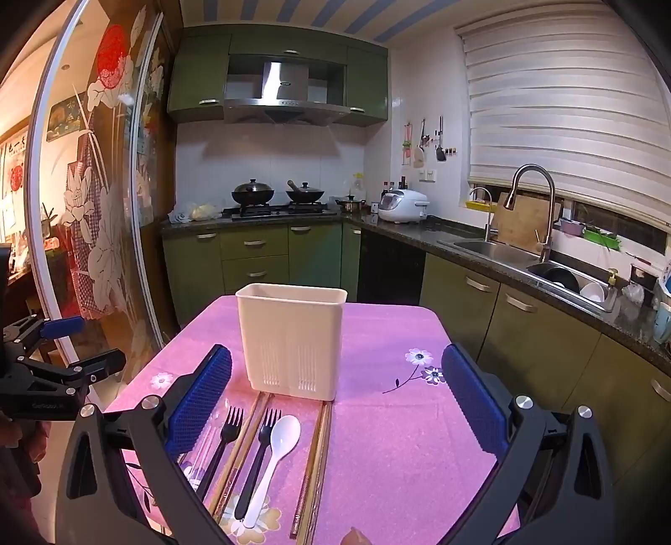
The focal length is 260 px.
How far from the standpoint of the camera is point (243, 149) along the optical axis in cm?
190.1

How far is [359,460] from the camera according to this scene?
0.845 feet

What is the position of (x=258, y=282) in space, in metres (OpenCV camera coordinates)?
(-0.526, 0.037, 1.771)

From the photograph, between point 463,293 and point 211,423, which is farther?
point 463,293

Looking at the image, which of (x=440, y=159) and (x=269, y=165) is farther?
(x=269, y=165)

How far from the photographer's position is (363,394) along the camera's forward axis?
1.221 ft

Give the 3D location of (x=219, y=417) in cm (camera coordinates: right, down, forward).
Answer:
(-16.3, 20.2, 30.7)

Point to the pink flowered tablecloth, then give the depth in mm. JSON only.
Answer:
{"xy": [389, 415], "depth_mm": 329}

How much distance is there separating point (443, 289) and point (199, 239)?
1.450 m

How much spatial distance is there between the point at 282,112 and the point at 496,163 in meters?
1.529

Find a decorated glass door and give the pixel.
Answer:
(101,209)

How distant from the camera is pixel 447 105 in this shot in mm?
1377

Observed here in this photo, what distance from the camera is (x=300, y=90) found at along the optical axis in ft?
5.310

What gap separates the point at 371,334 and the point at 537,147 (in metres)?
1.373

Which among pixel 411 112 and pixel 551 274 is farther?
pixel 411 112

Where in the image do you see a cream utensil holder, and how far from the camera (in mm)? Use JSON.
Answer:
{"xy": [292, 339], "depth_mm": 326}

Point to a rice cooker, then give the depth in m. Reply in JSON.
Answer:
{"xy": [402, 206], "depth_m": 1.503}

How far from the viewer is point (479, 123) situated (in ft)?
4.126

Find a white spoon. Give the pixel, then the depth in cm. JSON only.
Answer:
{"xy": [276, 455], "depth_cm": 25.6}

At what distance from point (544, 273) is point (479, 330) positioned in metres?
0.353

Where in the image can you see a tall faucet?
[552,203]

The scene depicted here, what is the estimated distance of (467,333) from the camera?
0.896 meters

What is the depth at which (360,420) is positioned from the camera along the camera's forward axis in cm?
32.1
